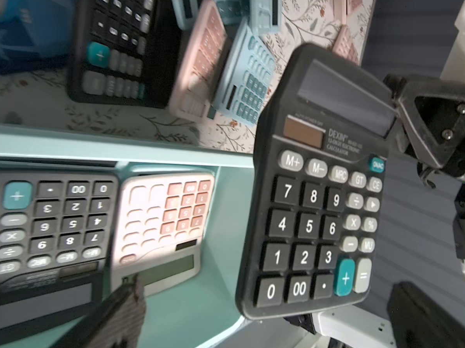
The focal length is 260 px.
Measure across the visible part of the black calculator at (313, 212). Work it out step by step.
True size ≈ 14.1 cm
Edges: (299, 314), (335, 55)
Size in the image = √((335 − 299)² + (314 − 55)²) = 261 px
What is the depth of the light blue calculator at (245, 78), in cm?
36.2
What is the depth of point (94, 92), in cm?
21.5
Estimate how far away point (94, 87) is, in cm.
21.4
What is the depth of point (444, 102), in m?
0.209
